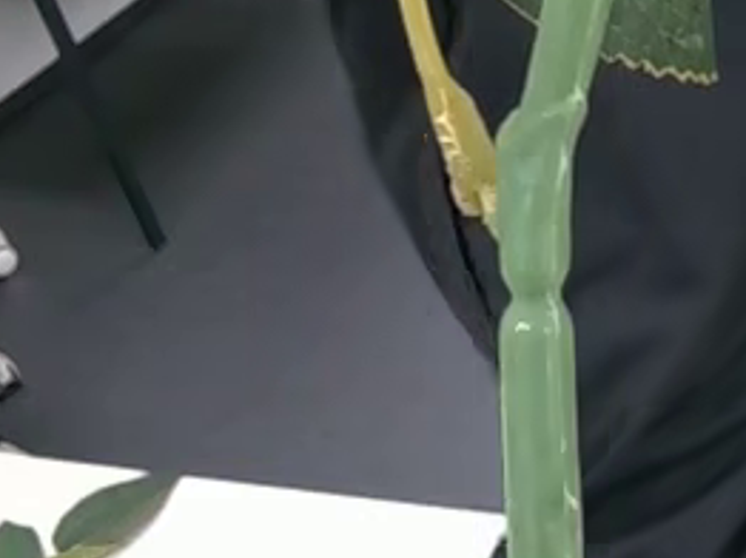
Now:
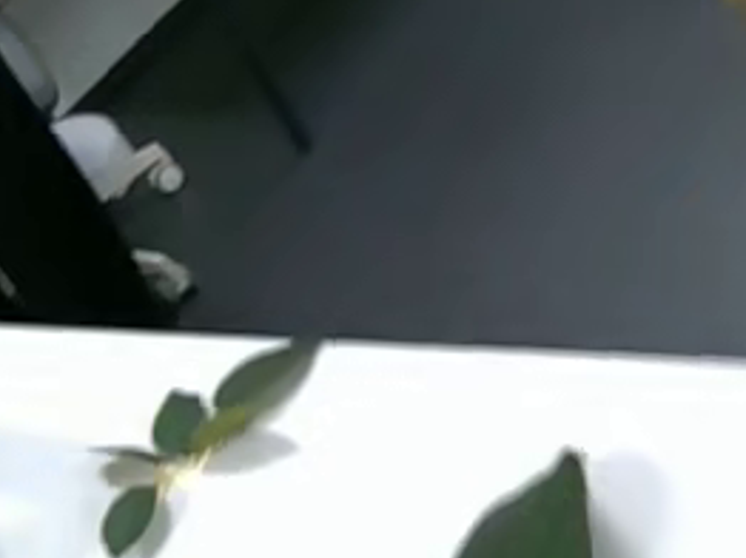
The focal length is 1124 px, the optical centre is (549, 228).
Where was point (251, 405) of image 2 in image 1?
[95, 546]
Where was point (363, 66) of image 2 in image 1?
[224, 164]
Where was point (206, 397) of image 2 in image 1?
[43, 533]
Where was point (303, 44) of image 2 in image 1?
[163, 134]
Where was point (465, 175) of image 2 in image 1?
[323, 285]
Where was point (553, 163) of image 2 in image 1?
[415, 281]
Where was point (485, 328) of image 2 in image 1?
[332, 448]
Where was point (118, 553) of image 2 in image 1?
out of view
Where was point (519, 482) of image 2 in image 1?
out of view
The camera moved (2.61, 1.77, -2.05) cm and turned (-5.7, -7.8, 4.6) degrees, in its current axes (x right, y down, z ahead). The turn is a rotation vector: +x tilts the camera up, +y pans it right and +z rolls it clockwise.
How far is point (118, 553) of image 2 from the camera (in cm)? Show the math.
In image 1: out of view, so can't triangulate
Depth by eye ≈ 54.9 cm
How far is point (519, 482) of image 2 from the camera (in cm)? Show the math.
In image 1: out of view, so can't triangulate
Depth by eye ≈ 52.2 cm
